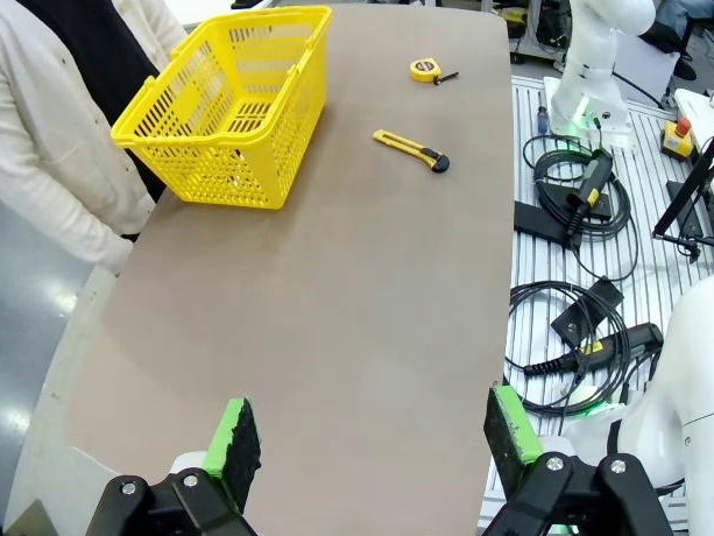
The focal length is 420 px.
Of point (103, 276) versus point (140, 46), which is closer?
point (140, 46)

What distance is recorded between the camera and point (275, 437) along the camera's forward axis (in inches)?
18.74

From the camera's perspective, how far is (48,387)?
1.461 metres

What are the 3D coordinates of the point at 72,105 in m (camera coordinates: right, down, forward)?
(-0.444, -0.256, 0.518)

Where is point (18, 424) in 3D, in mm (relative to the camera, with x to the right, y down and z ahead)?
(-1551, 712, 1375)

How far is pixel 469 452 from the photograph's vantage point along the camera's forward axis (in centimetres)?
44.5

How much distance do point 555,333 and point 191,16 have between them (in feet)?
4.522

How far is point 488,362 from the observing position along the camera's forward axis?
49.7cm

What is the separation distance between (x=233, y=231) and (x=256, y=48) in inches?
14.16

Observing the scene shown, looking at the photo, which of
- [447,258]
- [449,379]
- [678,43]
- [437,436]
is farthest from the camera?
[678,43]

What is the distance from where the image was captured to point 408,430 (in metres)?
0.467

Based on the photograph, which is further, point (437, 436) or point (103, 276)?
point (103, 276)

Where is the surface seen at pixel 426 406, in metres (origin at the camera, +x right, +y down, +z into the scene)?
(0.083, 0.164, 0.479)

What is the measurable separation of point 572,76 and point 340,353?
2.610ft

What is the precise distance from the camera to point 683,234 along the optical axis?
70.6 cm

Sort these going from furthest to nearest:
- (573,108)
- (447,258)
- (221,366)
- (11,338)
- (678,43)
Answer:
(11,338)
(678,43)
(573,108)
(447,258)
(221,366)

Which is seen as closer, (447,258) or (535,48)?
(447,258)

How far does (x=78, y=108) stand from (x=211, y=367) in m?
0.458

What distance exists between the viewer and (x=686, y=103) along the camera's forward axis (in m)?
0.820

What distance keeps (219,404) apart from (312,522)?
0.622 feet

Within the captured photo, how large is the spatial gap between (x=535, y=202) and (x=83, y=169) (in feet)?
2.783

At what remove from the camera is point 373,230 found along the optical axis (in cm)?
61.2

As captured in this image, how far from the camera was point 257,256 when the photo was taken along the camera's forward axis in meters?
0.608
